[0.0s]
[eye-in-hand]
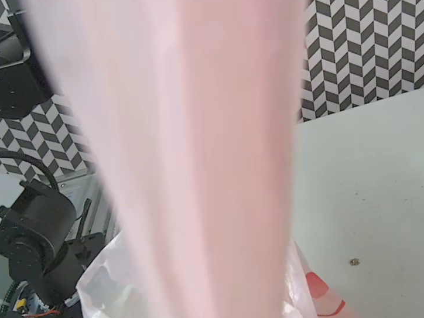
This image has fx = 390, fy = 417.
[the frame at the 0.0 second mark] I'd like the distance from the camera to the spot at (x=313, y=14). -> approximately 68.2 centimeters
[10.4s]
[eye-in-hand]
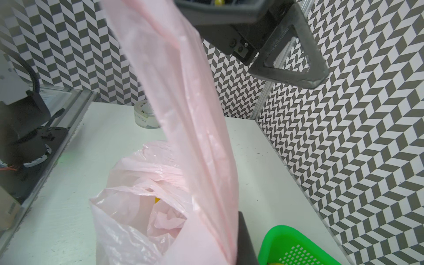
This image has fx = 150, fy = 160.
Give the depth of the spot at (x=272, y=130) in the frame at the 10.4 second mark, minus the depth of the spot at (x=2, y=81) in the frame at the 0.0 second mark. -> 41.8 centimeters
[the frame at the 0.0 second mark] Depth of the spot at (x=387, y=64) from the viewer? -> approximately 73.0 centimeters
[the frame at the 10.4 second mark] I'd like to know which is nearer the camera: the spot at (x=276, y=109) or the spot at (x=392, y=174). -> the spot at (x=392, y=174)
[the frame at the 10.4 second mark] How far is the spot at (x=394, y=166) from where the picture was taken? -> approximately 35.8 centimeters
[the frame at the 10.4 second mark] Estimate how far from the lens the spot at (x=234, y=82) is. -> approximately 71.3 centimeters
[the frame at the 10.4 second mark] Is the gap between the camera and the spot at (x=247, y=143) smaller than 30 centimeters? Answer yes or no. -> no
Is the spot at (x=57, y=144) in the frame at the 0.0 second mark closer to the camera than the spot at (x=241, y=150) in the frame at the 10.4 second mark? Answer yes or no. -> no
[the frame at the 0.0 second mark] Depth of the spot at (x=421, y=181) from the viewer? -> approximately 53.1 centimeters
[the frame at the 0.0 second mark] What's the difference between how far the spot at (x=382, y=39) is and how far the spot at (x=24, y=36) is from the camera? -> approximately 37.3 centimeters
